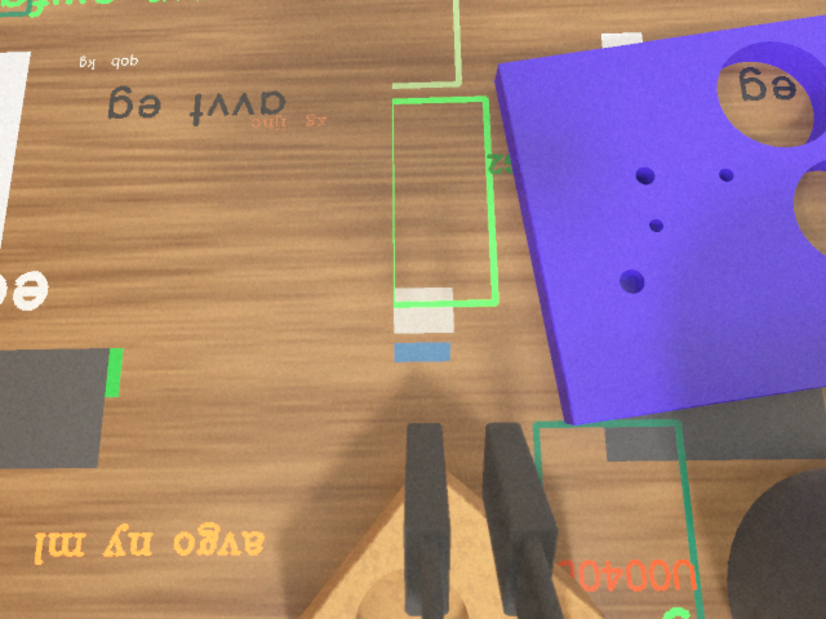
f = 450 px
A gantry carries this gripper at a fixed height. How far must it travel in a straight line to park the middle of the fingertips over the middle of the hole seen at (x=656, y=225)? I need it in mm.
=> about 104 mm
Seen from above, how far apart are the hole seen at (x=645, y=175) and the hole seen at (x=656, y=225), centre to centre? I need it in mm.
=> about 19 mm
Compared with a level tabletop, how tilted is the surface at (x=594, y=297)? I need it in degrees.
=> about 0°
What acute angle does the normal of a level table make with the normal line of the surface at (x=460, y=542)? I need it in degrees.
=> about 0°
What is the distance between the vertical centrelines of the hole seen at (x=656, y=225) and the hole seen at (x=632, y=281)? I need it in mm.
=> about 23 mm
